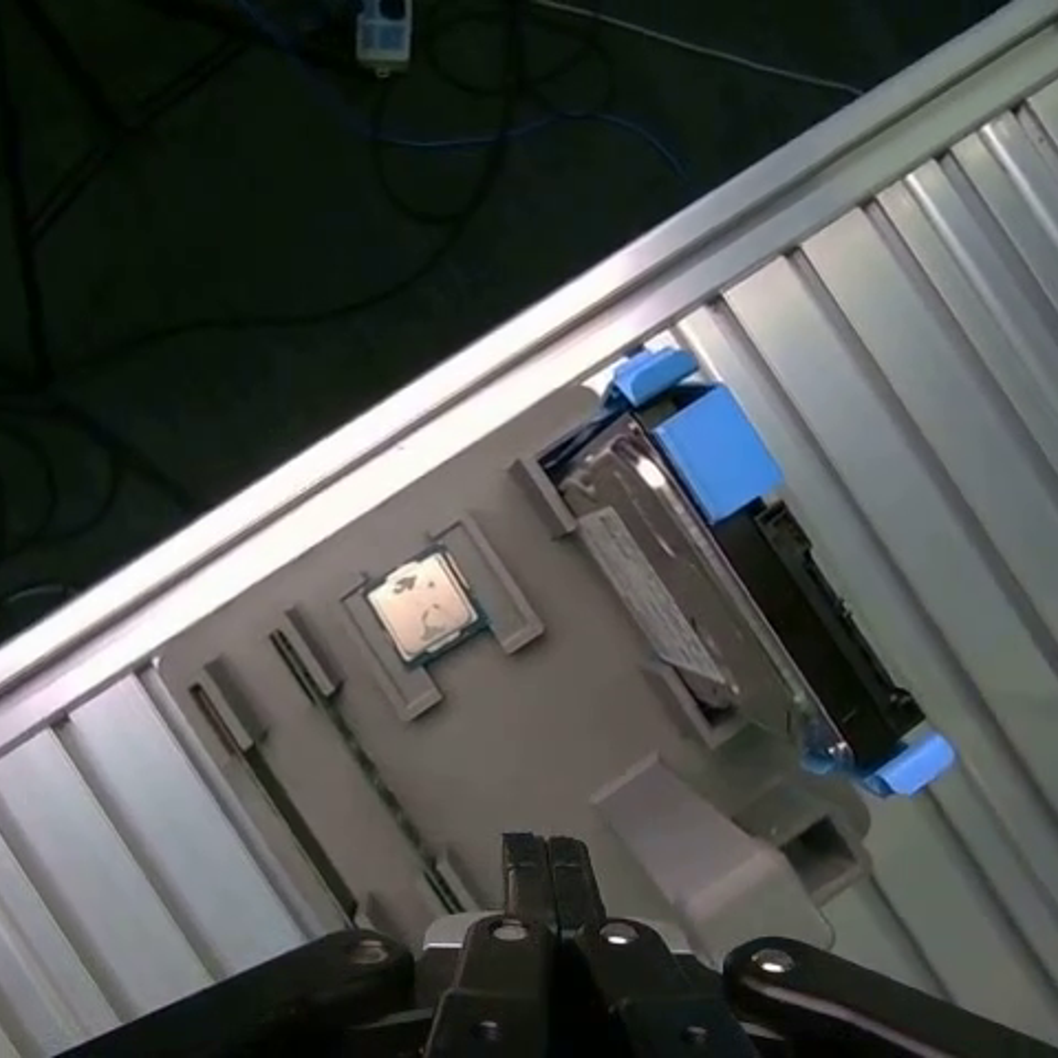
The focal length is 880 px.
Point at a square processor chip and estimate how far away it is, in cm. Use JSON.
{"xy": [417, 611], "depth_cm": 33.1}
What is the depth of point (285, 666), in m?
0.320
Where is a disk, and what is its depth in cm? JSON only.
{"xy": [746, 585], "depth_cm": 20.1}
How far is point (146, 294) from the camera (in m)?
1.137
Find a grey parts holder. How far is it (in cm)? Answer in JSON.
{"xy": [525, 719], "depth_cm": 34.2}
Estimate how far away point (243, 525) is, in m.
0.350
